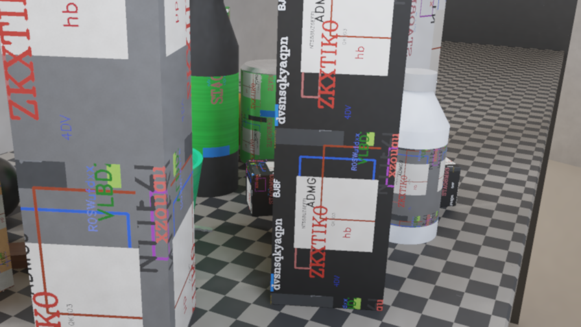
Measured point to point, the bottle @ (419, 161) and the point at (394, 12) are 0.16 m apart.
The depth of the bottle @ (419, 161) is 0.46 m.
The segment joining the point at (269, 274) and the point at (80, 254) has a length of 0.16 m.
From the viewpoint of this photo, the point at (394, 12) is 0.32 m away.
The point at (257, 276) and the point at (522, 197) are 0.31 m apart.
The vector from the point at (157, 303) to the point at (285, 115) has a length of 0.13 m.
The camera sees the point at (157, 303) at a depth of 0.31 m.
